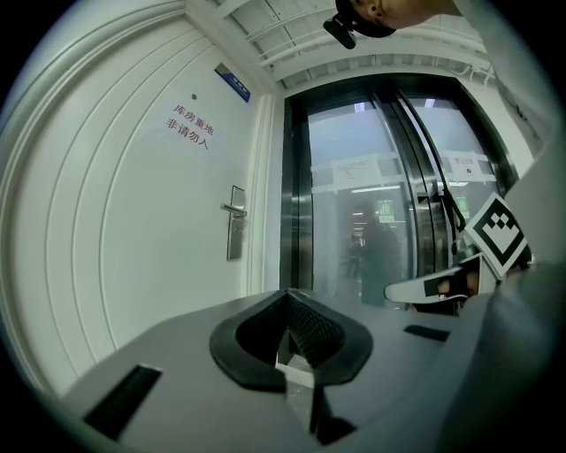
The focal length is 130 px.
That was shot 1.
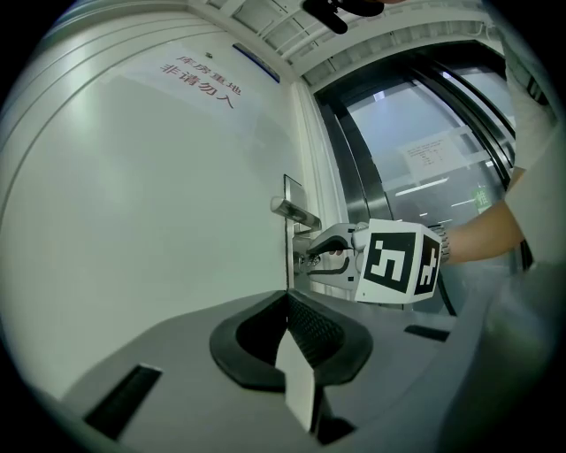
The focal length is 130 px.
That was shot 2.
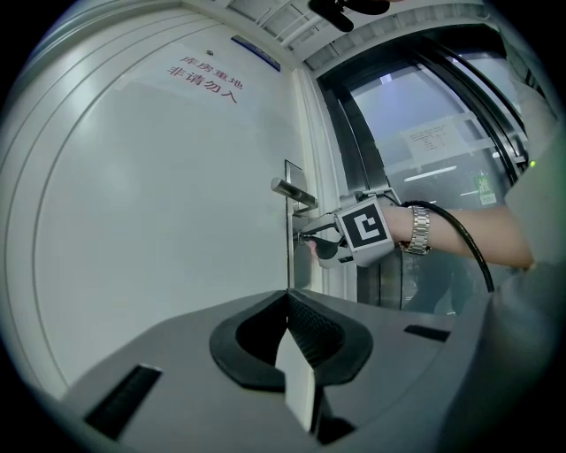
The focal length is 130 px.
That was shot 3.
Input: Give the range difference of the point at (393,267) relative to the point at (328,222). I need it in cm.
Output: Roughly 26 cm farther from the camera.
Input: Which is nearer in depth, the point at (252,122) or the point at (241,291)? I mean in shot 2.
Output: Should be the point at (241,291).
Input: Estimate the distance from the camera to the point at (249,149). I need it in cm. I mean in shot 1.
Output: Close to 68 cm.
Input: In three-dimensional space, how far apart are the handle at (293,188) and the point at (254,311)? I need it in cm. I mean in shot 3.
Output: That's roughly 20 cm.
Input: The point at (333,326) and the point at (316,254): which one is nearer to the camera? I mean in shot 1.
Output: The point at (333,326).
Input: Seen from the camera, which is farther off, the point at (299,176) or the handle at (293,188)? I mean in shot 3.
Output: Farther: the point at (299,176)
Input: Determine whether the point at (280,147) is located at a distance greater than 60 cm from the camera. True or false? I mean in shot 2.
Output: False.
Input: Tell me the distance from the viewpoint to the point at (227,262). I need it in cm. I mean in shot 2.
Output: 17 cm or so.
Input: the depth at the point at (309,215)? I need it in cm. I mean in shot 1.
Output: Somewhere near 93 cm.
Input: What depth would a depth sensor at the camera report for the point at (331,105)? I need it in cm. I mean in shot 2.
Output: About 84 cm.
